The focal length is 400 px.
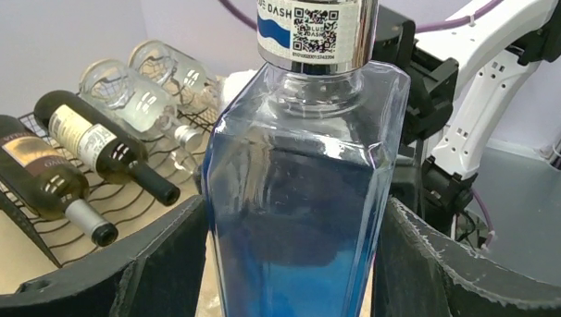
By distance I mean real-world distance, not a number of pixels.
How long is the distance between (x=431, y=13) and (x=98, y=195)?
2.318ft

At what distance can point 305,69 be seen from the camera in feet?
0.324

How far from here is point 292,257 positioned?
12.0 centimetres

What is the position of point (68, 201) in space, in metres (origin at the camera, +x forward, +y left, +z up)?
(0.523, 0.263, -0.053)

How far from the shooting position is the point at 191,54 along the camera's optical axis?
1.050m

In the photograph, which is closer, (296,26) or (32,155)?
(296,26)

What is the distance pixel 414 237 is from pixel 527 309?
0.178 ft

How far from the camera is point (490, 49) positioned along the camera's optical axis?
0.373 m

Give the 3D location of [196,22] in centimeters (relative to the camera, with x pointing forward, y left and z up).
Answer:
(97.9, 20.4, 33.4)

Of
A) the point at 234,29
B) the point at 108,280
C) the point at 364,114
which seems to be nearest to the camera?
the point at 108,280

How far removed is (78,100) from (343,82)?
635mm

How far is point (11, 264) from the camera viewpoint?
0.633 metres

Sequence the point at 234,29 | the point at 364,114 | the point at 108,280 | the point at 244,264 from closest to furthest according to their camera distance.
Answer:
1. the point at 108,280
2. the point at 364,114
3. the point at 244,264
4. the point at 234,29

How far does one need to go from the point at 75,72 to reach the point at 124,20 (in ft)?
0.605

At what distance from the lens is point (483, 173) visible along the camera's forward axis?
0.792m

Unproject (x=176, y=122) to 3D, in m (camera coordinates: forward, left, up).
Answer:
(0.631, 0.160, 0.057)

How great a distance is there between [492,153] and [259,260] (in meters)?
0.855

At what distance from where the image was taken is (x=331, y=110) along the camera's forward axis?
102 mm

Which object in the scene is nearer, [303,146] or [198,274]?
[303,146]

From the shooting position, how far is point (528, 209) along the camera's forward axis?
0.726 meters

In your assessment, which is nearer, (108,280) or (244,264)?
(108,280)

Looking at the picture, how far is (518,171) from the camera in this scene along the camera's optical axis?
79.8cm

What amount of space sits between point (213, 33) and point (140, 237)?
941mm
